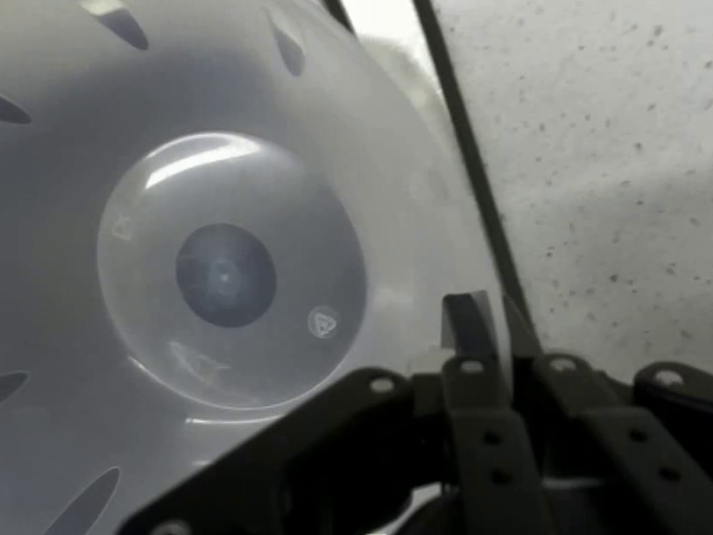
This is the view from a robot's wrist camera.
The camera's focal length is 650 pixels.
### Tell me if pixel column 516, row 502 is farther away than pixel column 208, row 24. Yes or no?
No.

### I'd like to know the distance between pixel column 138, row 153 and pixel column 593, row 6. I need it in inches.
Around 6.8 in.

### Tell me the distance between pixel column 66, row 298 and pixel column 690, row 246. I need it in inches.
Around 9.2 in.

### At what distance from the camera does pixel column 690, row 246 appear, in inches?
Around 10.0 in.

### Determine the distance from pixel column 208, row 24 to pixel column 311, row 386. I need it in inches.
Around 4.9 in.

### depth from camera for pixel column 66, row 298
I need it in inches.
Around 8.6 in.

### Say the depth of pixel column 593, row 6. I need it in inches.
Around 9.5 in.

